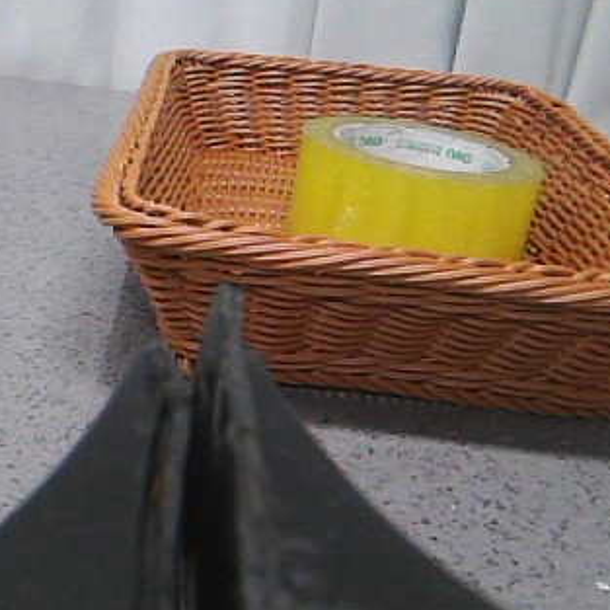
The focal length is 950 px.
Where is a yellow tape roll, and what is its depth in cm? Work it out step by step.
Pixel: (382, 182)
Edge pixels: (300, 169), (535, 204)
Size in the image = √((535 − 300)² + (204 − 169)²) = 238 px
Actual size ≈ 10.3 cm
Distance = focal length × actual size ÷ size in the image = 950 × 10.3 ÷ 238 = 41.1 cm
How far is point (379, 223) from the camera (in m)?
0.405
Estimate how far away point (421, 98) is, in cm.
60.7
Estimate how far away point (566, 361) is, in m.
0.320
